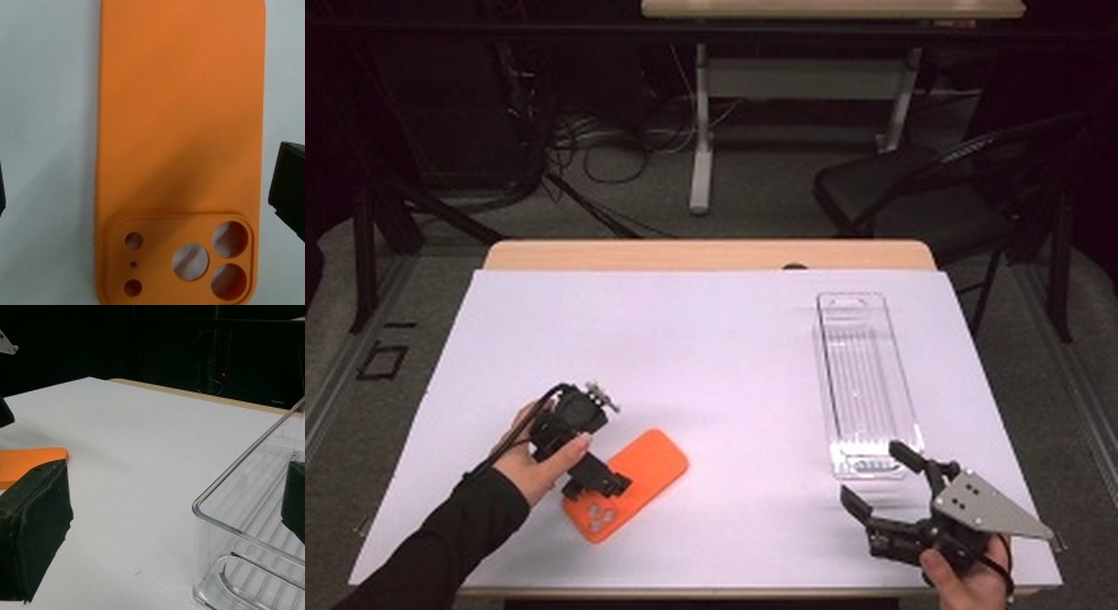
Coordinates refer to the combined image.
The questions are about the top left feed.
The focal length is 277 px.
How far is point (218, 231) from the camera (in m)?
0.130
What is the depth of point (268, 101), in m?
0.141
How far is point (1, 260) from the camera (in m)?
0.127
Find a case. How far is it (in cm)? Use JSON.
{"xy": [181, 146], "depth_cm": 12.3}
